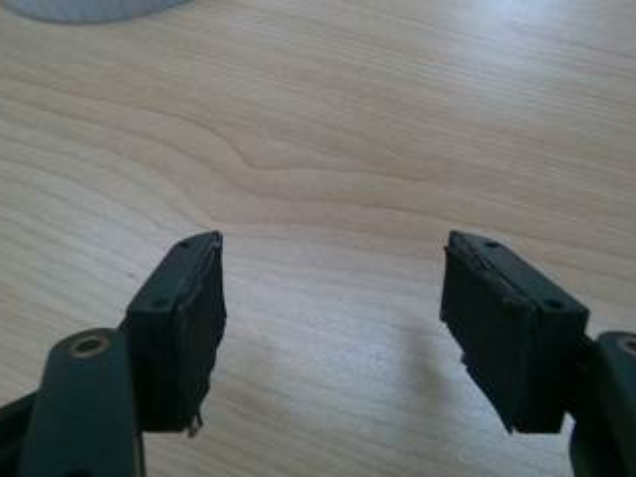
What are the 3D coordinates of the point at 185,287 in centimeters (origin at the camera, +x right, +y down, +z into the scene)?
(-2.3, 0.9, 7.5)

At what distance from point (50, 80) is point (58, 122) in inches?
1.09

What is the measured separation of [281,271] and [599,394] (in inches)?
3.63

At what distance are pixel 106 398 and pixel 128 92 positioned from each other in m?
0.160

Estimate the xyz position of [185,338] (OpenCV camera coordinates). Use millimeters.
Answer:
(-22, 16, 70)

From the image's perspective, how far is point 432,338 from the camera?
12.7 centimetres

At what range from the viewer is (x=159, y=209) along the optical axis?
0.495 ft

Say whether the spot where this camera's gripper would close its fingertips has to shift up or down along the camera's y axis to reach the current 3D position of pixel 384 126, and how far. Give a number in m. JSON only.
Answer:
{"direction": "up", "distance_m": 0.049}

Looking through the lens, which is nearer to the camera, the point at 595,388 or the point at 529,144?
the point at 595,388

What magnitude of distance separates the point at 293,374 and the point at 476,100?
0.124 m

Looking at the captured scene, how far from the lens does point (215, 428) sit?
11.7 centimetres

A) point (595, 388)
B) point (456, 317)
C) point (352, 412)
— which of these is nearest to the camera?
point (595, 388)

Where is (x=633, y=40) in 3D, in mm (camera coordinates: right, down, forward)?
(128, -81, 181)

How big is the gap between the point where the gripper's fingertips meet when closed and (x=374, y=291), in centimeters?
2.7

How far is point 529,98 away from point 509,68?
0.017m

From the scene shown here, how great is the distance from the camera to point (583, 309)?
0.069 m

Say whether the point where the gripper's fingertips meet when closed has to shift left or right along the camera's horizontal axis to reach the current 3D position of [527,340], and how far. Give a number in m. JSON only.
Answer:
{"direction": "right", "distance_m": 0.030}

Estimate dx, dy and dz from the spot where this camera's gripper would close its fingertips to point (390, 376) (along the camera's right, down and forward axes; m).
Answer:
(0.017, 0.032, 0.010)

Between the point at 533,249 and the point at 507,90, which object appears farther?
the point at 507,90

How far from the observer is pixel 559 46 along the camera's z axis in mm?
182

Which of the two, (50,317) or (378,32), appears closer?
(50,317)

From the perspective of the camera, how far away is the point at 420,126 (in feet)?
0.540

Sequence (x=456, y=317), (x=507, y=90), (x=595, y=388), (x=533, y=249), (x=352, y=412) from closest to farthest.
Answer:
(x=595, y=388) < (x=456, y=317) < (x=352, y=412) < (x=533, y=249) < (x=507, y=90)

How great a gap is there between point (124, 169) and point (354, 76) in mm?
99

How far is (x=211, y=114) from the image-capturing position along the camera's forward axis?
0.563 ft

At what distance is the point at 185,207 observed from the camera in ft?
0.496

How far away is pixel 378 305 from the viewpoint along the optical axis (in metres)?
0.132
